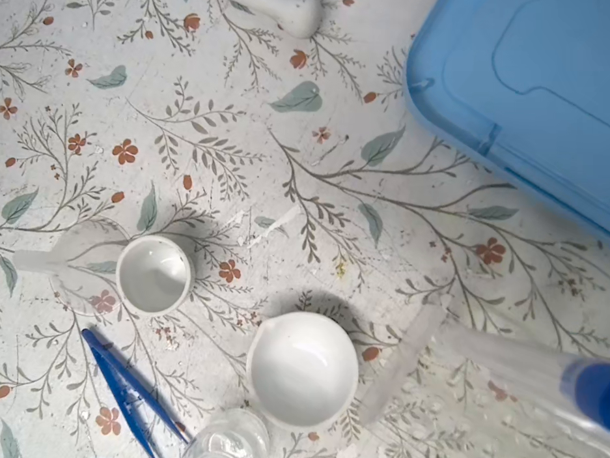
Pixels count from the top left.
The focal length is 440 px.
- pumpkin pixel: Not found
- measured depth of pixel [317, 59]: 29.7 cm
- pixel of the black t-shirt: Black t-shirt not visible
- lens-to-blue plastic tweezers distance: 27.0 cm
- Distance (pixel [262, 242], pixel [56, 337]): 15.2 cm
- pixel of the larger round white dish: [301, 367]
